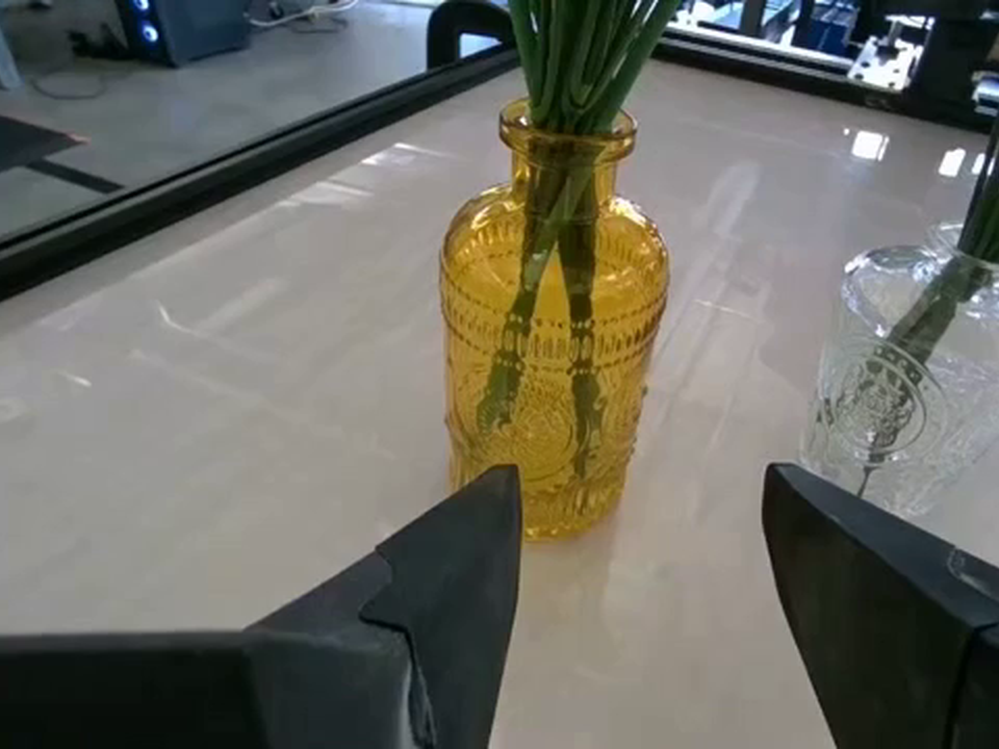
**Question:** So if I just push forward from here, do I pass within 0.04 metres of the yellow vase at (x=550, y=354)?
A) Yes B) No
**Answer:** A

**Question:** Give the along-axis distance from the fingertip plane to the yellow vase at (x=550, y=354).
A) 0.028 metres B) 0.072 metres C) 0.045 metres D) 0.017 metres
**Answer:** B

